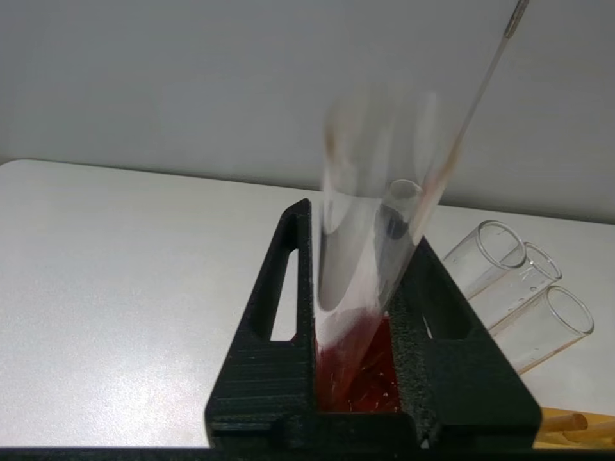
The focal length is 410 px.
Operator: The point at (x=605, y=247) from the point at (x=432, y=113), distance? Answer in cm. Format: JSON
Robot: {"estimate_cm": 20.1}
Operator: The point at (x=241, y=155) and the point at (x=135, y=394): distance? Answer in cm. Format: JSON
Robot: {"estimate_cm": 19.5}
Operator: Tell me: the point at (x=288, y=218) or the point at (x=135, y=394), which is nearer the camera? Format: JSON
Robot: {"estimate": "point at (x=288, y=218)"}
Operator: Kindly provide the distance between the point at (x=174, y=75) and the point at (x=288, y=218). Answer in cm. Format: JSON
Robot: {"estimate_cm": 20.7}
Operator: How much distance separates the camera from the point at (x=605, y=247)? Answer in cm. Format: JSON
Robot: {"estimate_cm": 33.9}
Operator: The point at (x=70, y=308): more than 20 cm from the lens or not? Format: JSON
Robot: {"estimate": true}
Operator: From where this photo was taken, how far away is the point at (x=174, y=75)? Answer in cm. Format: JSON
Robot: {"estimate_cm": 27.9}
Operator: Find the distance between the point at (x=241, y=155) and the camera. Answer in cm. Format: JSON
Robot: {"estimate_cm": 34.3}
